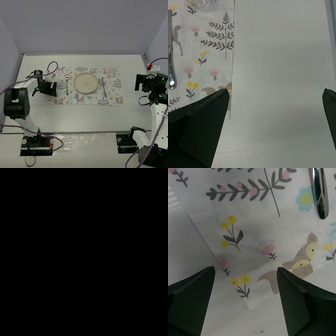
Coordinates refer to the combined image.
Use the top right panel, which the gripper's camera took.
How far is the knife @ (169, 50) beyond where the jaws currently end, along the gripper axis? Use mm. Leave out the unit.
183
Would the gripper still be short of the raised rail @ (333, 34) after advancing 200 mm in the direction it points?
yes
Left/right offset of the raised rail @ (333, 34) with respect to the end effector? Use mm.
151 right
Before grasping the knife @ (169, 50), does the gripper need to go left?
yes
